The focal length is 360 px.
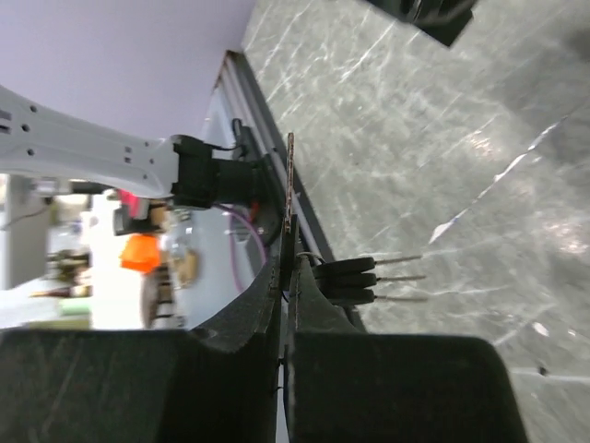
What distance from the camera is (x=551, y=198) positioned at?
201 millimetres

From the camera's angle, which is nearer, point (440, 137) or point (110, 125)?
point (440, 137)

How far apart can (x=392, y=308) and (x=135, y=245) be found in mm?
2335

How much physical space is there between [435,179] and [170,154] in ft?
0.951

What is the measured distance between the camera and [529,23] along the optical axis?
21.5 cm

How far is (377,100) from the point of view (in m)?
0.326

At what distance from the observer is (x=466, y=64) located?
0.250 metres

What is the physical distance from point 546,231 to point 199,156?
1.218 ft

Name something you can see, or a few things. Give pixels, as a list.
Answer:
- key (290,180)

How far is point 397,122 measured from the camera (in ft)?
0.995

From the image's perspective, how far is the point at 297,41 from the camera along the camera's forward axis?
45.7 cm

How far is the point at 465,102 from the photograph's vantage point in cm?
25.0

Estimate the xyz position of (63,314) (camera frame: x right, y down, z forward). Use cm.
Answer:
(-145.0, 57.5, 217.9)

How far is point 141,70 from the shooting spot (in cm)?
64.0

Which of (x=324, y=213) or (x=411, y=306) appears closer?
(x=411, y=306)

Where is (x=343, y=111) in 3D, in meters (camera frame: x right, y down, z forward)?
(0.042, -0.110, 0.368)

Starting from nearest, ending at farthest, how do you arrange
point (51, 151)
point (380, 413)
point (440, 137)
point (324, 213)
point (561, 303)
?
1. point (380, 413)
2. point (561, 303)
3. point (440, 137)
4. point (51, 151)
5. point (324, 213)

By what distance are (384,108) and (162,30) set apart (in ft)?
1.538
